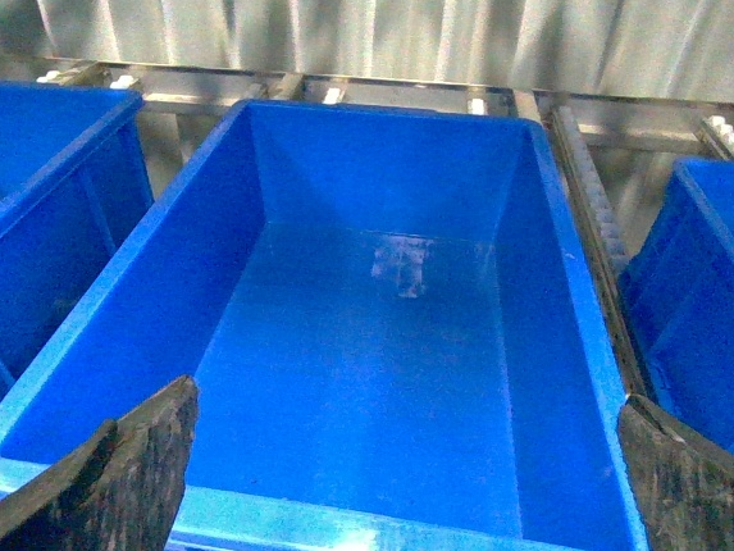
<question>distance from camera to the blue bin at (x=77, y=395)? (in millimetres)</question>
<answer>315 mm from the camera.</answer>
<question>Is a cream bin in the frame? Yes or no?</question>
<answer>no</answer>
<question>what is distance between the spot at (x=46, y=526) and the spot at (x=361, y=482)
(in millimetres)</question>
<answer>The distance is about 385 mm.</answer>
